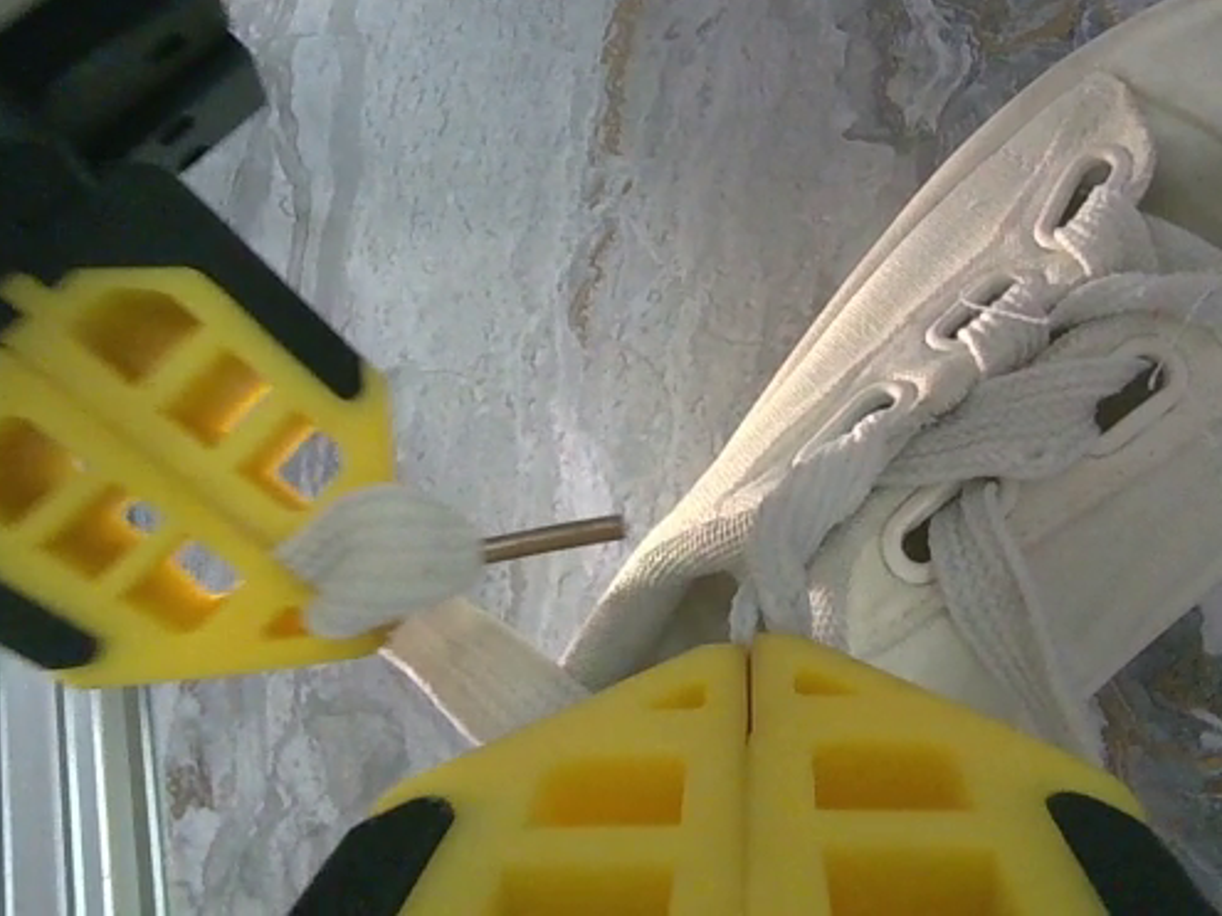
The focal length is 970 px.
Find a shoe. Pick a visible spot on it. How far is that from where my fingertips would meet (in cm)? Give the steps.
Where the fingertips would meet: at (747, 689), depth ≈ 9.3 cm
Shoe: at (1173, 297), depth ≈ 14.9 cm
Ahead = object depth − fingertip depth = 14.9 − 9.3 = 5.6 cm
Right of the fingertips ≈ 6.7 cm
Down from the fingertips ≈ -4.0 cm
Distance = √(ahead² + right² + down²) = √(5.6² + 6.7² + (-4.0)²) = 9.6 cm
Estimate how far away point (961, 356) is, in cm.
15.1
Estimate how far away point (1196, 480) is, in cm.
15.2
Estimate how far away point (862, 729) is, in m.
0.073
